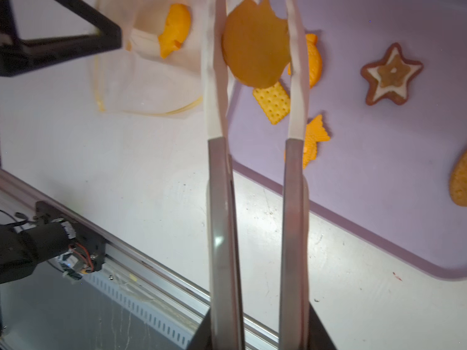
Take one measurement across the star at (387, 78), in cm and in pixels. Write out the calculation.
True span: about 4.7 cm
Opposite edges: (370, 63), (407, 95)
Apparent span = sqrt((407 - 370)^2 + (95 - 63)^2) = 49 px
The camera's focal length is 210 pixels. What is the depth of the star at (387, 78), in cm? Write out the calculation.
Distance = focal length * true span / apparent span = 210 * 4.7 / 49 = 20.1 cm
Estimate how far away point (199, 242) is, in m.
0.330
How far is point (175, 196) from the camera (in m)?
0.330
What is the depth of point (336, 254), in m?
0.263
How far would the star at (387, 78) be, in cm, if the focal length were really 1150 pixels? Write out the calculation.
Distance = focal length * true span / apparent span = 1150 * 4.7 / 49 = 110.3 cm
